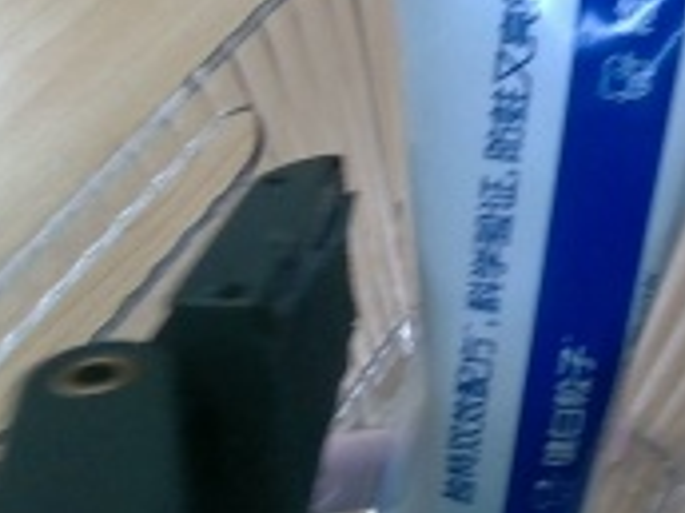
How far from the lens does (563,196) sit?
0.07m

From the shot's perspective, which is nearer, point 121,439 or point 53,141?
point 121,439

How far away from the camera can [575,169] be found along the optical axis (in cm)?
7.2

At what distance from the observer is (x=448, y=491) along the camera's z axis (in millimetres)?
87

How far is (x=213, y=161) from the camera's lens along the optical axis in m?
0.25

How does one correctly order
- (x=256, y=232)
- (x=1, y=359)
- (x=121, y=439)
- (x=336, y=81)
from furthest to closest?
(x=336, y=81)
(x=1, y=359)
(x=256, y=232)
(x=121, y=439)

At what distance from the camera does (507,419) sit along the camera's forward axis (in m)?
0.08

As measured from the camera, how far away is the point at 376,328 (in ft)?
0.72

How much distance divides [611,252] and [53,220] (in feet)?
0.65

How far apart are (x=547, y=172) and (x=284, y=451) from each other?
35 millimetres

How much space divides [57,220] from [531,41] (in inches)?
7.81

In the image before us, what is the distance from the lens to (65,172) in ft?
0.83

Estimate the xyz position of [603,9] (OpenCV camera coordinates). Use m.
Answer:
(0.021, -0.020, 0.068)

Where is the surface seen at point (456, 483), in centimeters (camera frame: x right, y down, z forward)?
(1.2, 2.3, 8.6)

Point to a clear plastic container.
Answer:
[149, 180]

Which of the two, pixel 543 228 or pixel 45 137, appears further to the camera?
pixel 45 137

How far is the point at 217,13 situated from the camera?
27.4 cm
